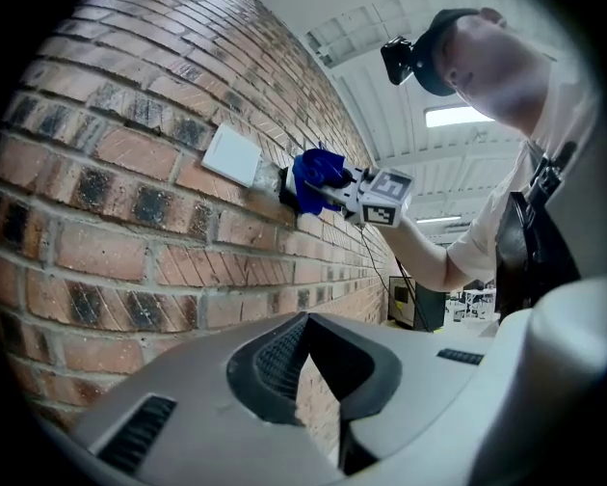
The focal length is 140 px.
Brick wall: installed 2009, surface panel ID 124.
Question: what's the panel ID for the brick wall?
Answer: Panel ID 124

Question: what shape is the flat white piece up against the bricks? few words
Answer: Flat and roughly square

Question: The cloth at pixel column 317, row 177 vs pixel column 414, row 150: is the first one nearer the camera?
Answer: yes

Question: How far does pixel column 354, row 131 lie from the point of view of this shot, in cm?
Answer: 93.1

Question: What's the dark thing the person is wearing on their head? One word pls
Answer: Cap

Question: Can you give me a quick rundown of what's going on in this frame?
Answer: A person with a head-mounted camera is holding a device with black-and-white markers and a blue part up near a brick wall, by a flat white piece. A pale gripper with dark jaws fills the bottom of the view. Behind them is a bright indoor space with a white ceiling and overhead lights.

